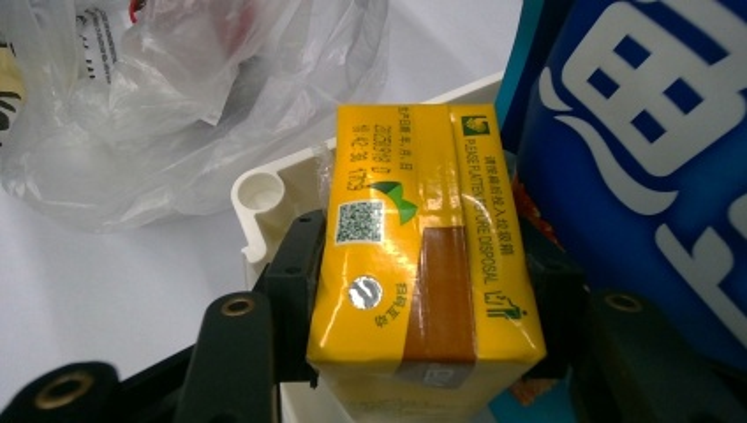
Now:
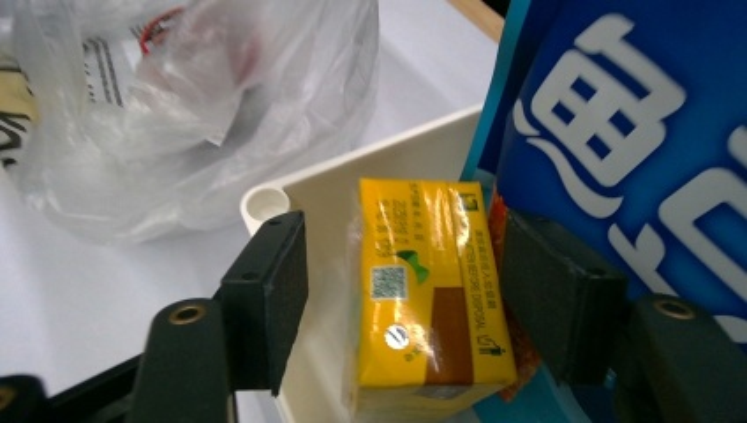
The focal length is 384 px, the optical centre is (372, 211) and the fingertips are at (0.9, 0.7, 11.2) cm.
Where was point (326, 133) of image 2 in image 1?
[328, 108]
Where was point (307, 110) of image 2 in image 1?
[306, 83]
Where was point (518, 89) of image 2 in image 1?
[547, 53]
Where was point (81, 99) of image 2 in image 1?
[71, 76]
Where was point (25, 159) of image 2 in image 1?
[10, 142]
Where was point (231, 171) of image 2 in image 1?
[225, 152]
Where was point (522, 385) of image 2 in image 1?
[549, 385]
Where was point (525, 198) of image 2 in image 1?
[551, 187]
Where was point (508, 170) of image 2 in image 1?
[531, 152]
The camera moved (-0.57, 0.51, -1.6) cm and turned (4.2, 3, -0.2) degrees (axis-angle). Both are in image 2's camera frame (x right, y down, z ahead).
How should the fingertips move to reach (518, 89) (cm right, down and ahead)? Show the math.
Match in image 1: (547, 53)
Lens distortion: small
Without the rotation = (547, 53) rotated by (-4.2, -3, 0.2) degrees = (520, 89)
Shift in x = 520 − 518 = 2 px, too small to triangulate
Depth by eye ≈ 12.3 cm
Right of the camera = (x − centre x) × depth ÷ focal length = (518 − 372) × 12.3 ÷ 384 = 4.7 cm
Down from the camera = (y − centre y) × depth ÷ focal length = (89 − 211) × 12.3 ÷ 384 = -3.9 cm
From the fingertips = (right, down, depth) − fingertips = (4.7, -3.9, 12.3) − (0.9, 0.7, 11.2) = (3.8, -4.6, 1.1) cm
Between the fingers? no
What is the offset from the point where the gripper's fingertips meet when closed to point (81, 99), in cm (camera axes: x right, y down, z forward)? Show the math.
Match in image 1: (71, 76)
Lens distortion: small
Without the rotation = (71, 76) rotated by (-4.2, -3, 0.2) degrees = (45, 101)
Shift in x = 45 − 81 = -36 px
Pixels from centre = 45 − 372 = -327 px
Depth = (focal length × move right − pixels from centre × move ahead) ÷ shift = (384 × (-0.57) − (-327) × (-1.6)) ÷ (-36) = (-218.88 − 523.2) ÷ (-36) = -742.08 ÷ (-36) = 20.6 cm
Right of the camera ≈ -15.8 cm
Down from the camera ≈ -6.1 cm
From the fingertips = (right, down, depth) − fingertips = (-15.8, -6.1, 20.6) − (0.9, 0.7, 11.2) = (-16.7, -6.8, 9.4) cm
Between the fingers? no
